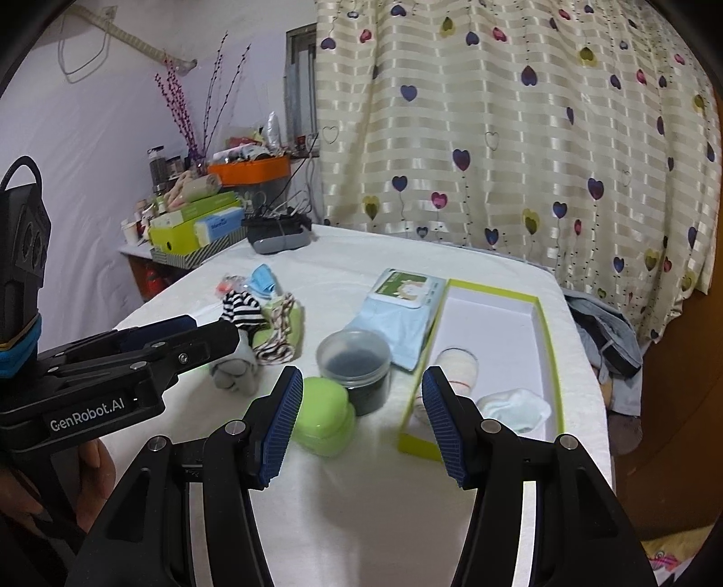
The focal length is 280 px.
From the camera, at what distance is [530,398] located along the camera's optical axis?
205mm

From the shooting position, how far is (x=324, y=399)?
0.687 feet

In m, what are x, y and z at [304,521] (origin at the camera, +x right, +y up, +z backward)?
(-0.044, -0.175, -0.168)

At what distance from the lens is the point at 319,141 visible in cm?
67.0

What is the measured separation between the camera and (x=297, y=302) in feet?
1.30

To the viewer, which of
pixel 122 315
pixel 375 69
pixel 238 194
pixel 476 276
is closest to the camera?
pixel 476 276

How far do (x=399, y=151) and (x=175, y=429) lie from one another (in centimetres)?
78.3

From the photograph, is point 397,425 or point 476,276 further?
point 476,276

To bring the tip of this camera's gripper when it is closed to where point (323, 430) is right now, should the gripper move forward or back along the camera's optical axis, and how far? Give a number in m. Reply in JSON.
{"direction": "forward", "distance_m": 0.064}

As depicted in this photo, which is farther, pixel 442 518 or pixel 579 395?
pixel 579 395

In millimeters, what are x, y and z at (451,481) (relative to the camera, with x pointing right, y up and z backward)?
(79, -154, -195)

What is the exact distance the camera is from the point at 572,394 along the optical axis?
250 mm

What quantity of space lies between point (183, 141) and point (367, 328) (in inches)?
52.88

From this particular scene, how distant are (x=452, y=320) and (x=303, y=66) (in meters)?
1.07

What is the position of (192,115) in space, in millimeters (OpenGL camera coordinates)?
(-710, 795, -821)

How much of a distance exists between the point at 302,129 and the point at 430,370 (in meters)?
1.09

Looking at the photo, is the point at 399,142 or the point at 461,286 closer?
the point at 461,286

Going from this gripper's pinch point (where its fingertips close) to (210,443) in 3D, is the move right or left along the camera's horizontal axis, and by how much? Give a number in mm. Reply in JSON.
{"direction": "left", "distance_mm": 45}

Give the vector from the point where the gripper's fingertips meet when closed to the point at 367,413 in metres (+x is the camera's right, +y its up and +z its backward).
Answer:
(0.007, -0.073, -0.131)

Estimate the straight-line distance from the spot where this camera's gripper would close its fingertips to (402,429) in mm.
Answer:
114

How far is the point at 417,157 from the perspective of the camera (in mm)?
690

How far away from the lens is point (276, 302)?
381 mm

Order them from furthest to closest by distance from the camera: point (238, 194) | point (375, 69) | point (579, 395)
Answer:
point (238, 194) → point (375, 69) → point (579, 395)

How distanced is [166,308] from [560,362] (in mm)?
643

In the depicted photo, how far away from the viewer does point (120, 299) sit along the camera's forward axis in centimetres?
92.4

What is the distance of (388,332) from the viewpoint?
29.5 centimetres

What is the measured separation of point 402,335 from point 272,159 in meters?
0.81
